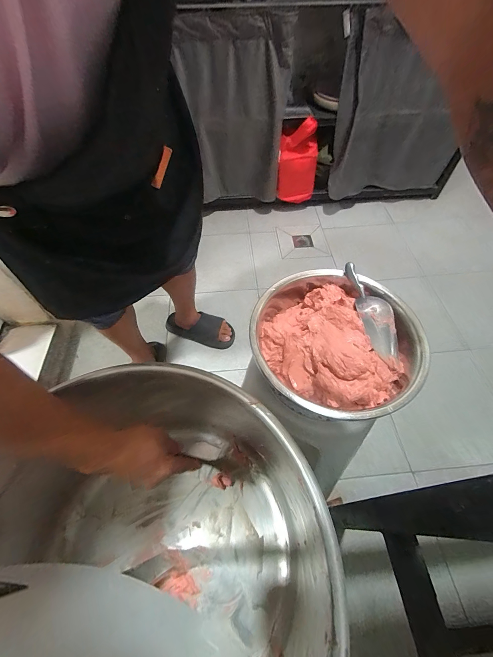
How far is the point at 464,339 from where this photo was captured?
46.68 inches

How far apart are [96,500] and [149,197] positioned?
626 millimetres

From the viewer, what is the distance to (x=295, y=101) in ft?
4.366

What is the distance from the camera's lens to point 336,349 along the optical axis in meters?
0.448

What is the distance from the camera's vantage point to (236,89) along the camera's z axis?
1165 mm

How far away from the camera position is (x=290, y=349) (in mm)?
497

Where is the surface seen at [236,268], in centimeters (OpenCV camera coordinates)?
(-4.7, -29.1, 136.3)

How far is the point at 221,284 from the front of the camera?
4.206 ft

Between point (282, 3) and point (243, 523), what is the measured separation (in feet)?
5.073

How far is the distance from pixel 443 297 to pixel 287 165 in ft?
3.177

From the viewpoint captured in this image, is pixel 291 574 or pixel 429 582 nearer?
pixel 429 582

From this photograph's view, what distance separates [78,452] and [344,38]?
1.592 meters

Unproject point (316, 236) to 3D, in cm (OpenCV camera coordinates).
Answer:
(37.5, -49.5, 150.6)

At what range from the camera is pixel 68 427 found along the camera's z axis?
14.32 inches

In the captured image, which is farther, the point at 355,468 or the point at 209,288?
the point at 209,288

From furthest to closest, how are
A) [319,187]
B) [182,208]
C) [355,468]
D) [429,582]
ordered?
[319,187]
[355,468]
[182,208]
[429,582]

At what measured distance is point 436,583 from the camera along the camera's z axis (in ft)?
1.323

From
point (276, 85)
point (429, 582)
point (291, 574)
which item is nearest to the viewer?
point (429, 582)

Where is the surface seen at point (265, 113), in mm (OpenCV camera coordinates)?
(82, -936, 1222)

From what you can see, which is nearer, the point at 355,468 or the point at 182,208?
the point at 182,208

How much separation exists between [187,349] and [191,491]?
2.032 feet

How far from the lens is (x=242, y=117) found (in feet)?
4.061

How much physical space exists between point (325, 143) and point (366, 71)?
0.285 meters
